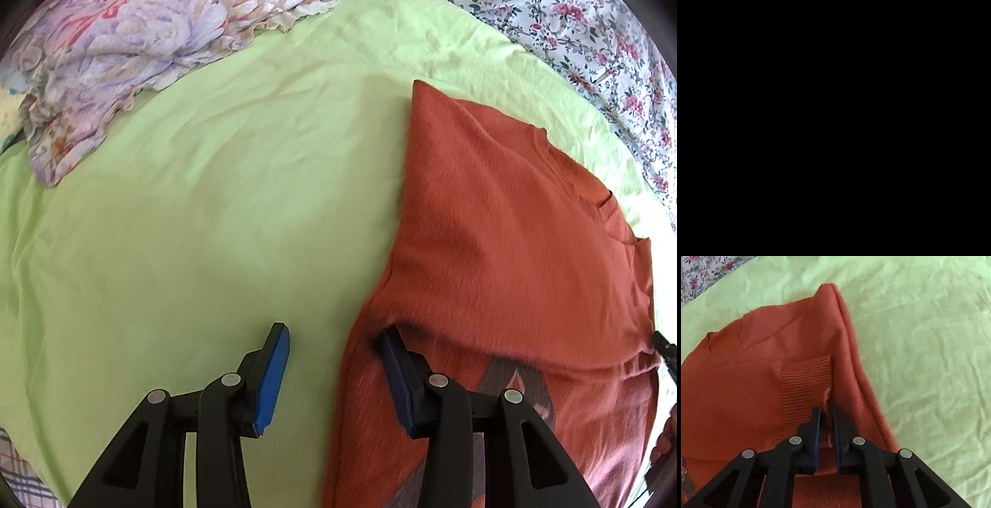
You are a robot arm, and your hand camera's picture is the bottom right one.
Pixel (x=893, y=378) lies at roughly 13 cm from the camera.
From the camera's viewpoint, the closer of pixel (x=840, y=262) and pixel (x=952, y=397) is pixel (x=952, y=397).
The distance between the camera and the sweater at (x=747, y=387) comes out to 17 cm.
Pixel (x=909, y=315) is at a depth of 15 cm.
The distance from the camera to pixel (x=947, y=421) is 10 cm.
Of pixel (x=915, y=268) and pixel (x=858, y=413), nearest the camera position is pixel (x=858, y=413).
